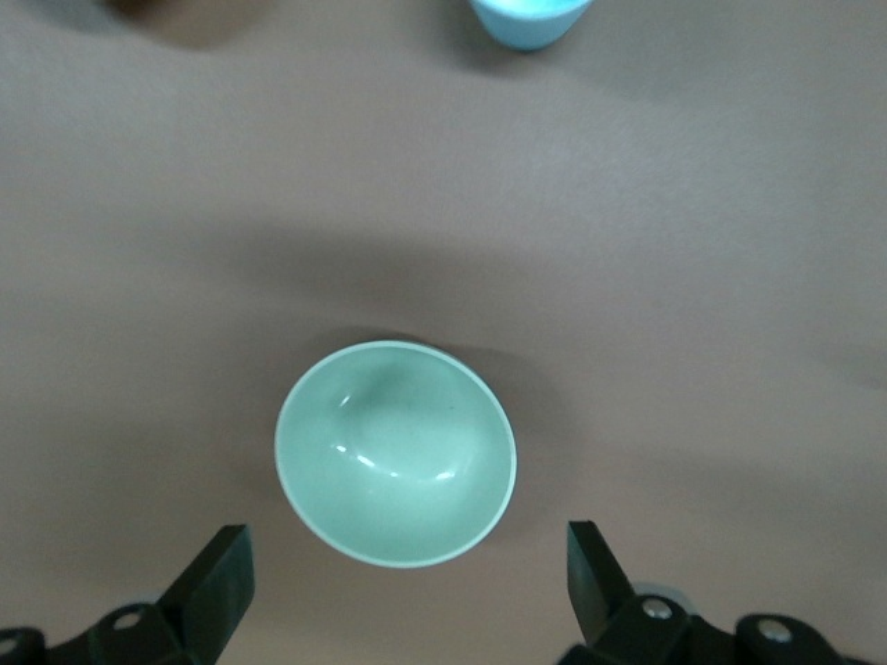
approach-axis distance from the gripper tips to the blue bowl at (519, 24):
3.8 in.
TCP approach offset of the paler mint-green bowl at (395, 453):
7.0 in.
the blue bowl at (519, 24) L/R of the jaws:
Right.
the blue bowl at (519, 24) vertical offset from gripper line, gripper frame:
Up by 7.4 in.
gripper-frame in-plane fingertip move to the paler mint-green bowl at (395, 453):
Left by 0.8 in, down by 1.5 in.
